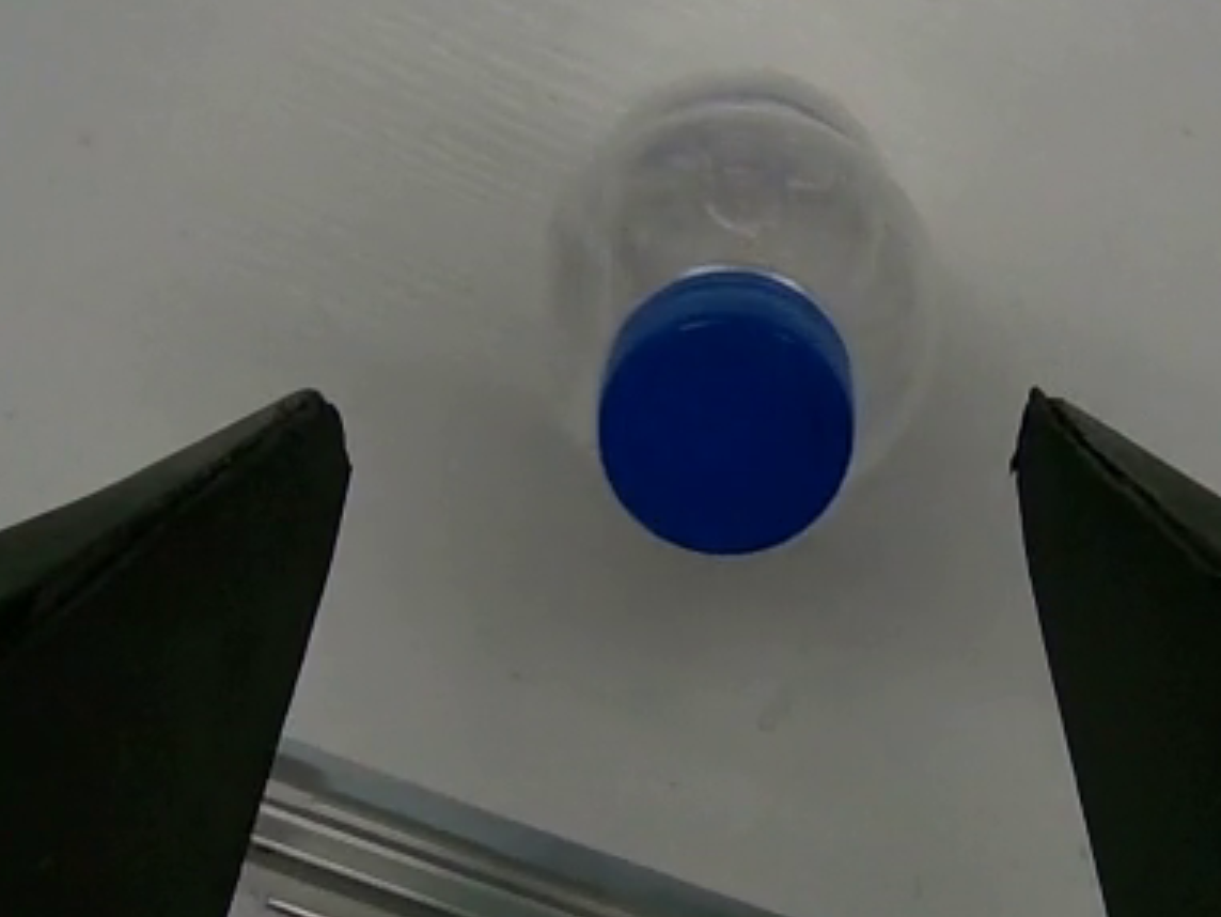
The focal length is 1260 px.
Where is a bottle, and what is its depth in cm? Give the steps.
Location: (754, 184)
Edge pixels: (568, 414), (908, 202)
Size in pixels = √((908 - 568)² + (414 - 202)²) = 401 px
True size ≈ 9.6 cm
Distance from the camera = focal length × true size / size in pixels = 1260 × 9.6 / 401 = 30.2 cm
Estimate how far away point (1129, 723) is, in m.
0.109
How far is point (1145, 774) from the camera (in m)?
0.105
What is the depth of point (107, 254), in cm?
29.8
